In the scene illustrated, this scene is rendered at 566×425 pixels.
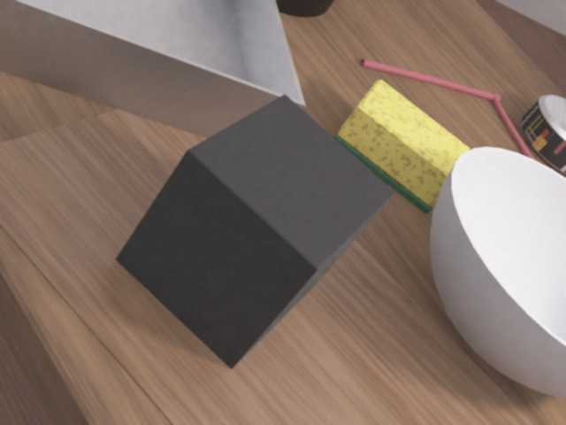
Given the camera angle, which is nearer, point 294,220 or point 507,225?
point 294,220

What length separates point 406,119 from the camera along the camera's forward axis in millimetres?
695

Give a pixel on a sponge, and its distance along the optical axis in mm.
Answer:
(401, 145), 674 mm

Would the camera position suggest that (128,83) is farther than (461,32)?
No

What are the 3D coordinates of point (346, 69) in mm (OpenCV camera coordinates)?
(53, -120, 785)

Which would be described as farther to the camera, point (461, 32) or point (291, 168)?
point (461, 32)

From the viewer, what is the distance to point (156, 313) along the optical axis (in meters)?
0.48

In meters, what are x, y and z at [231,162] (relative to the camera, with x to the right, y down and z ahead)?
(-0.025, -0.024, 0.453)

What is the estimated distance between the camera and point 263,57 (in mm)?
669

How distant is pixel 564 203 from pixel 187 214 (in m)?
0.34

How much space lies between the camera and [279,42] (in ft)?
2.14

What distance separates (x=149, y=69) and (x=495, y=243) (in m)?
0.28

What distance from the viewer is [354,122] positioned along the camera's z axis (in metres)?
0.68

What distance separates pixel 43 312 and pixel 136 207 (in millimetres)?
102

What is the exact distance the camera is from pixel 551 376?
543 millimetres

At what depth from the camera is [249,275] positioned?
1.486 ft

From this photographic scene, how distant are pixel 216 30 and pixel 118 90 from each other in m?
0.16

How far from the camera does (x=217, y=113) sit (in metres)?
0.59
